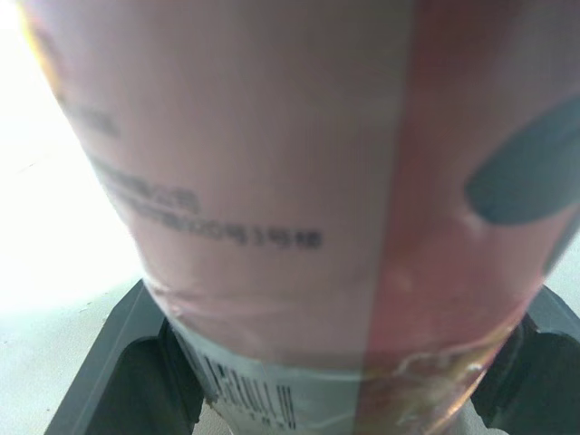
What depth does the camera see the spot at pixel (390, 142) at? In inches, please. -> Roughly 1.7 inches.
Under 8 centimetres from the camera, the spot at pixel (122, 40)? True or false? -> true
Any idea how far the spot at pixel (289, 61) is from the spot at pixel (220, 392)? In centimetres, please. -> I'd say 5.4 centimetres.
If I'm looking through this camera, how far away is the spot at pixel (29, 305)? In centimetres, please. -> 11.1 centimetres from the camera.
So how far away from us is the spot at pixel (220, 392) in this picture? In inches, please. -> 2.4 inches from the camera.
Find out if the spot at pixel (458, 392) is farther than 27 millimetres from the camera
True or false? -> true
